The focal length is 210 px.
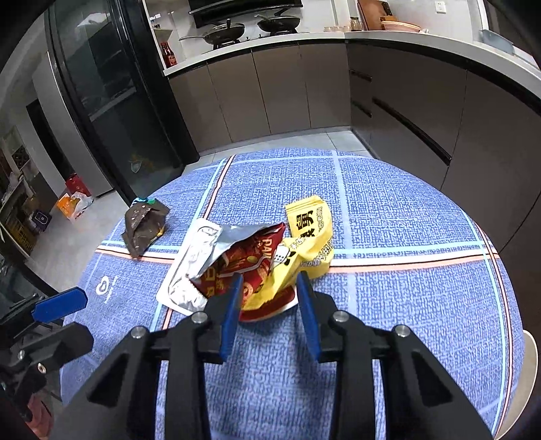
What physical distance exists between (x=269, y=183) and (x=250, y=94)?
4.264 ft

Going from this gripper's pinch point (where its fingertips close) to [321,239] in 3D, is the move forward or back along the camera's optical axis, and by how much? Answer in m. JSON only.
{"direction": "forward", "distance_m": 0.023}

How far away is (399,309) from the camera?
0.420ft

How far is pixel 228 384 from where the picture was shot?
11.6cm

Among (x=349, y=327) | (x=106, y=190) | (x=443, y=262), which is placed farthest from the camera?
(x=106, y=190)

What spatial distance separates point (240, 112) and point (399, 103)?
3.477ft

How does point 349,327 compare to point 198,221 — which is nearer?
point 349,327

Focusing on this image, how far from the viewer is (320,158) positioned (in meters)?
0.27

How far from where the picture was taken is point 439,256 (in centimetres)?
14.3

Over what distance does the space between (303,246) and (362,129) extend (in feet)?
4.54

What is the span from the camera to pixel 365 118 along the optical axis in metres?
1.10

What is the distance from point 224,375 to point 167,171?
1.51m

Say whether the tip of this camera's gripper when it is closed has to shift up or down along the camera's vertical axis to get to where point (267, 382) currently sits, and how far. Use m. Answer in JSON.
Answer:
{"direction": "down", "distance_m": 0.073}

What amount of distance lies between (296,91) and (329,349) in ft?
4.95

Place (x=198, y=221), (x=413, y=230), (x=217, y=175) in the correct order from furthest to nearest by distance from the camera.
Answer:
1. (x=217, y=175)
2. (x=198, y=221)
3. (x=413, y=230)

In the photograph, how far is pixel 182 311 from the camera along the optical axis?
157 mm

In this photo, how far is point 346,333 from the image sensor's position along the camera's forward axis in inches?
2.58

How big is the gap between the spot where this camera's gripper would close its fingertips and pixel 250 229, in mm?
40

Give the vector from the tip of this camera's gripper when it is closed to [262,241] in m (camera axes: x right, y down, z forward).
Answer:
(-0.007, -0.025, 0.008)

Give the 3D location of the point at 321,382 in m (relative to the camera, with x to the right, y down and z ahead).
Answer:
(0.033, 0.106, 0.108)

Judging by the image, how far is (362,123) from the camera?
1.18 m

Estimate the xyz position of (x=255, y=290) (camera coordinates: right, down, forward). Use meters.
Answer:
(-0.010, 0.040, 0.122)

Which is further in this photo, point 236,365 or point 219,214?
point 219,214

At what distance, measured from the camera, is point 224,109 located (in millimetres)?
1306

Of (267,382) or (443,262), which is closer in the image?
(267,382)

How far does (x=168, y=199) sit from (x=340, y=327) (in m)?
0.28

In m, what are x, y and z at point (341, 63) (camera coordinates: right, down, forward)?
(0.469, -1.085, 1.034)
